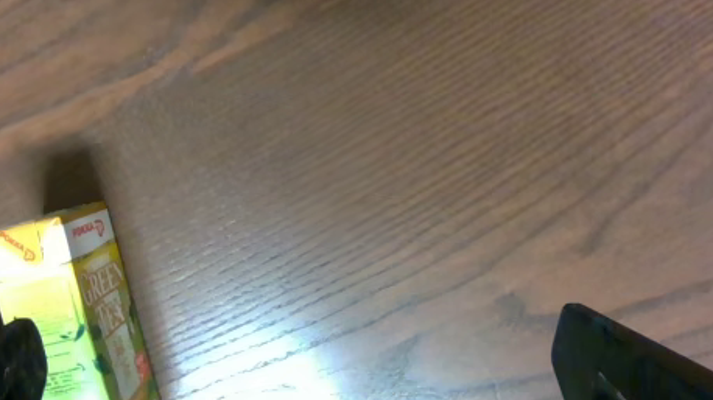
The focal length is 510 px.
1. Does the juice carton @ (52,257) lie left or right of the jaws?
left
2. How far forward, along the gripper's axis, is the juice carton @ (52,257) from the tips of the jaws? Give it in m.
0.113
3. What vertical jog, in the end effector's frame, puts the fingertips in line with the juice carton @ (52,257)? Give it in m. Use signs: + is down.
0.055
